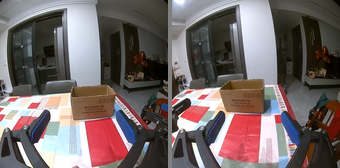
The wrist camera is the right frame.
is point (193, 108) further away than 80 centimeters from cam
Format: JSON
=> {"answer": false}
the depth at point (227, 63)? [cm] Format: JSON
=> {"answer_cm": 341.8}
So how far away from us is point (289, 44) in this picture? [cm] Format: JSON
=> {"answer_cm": 314.5}
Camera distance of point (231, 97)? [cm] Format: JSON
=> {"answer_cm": 39.7}
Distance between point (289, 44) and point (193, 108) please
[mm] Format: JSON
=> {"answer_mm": 3945}
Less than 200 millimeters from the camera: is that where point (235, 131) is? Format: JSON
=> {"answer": false}
